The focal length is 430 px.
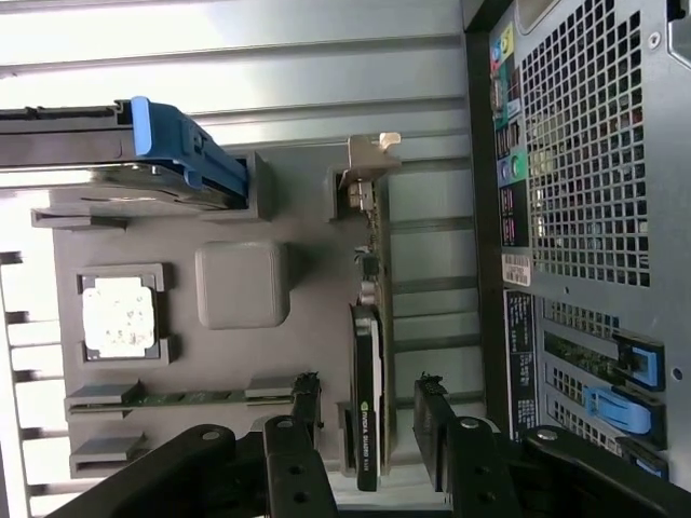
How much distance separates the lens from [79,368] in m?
0.273

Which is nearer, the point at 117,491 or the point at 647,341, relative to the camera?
the point at 117,491

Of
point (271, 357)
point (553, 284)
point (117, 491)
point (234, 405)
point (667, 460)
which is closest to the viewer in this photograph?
point (117, 491)

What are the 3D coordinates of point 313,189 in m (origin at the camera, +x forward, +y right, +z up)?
(0.277, -0.020, 0.049)

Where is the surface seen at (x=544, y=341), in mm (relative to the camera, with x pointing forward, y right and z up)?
(261, 124, -48)

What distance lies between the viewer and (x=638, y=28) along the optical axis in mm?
139

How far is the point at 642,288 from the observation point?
5.74 inches

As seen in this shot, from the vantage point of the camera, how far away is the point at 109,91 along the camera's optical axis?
0.277 meters

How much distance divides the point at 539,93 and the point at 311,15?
15.5cm

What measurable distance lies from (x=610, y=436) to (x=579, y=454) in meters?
0.106

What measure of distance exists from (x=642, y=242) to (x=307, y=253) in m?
0.185

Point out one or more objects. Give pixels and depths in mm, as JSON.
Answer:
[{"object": "grey holder tray", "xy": [238, 286], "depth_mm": 137}, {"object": "gpu", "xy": [367, 345], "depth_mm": 205}]

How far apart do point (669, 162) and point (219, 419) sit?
27.1cm

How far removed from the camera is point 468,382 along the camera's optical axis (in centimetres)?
29.0

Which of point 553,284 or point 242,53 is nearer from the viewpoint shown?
point 553,284

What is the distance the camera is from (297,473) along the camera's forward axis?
0.084 meters

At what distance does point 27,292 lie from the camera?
283 mm

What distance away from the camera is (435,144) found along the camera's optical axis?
28.0cm
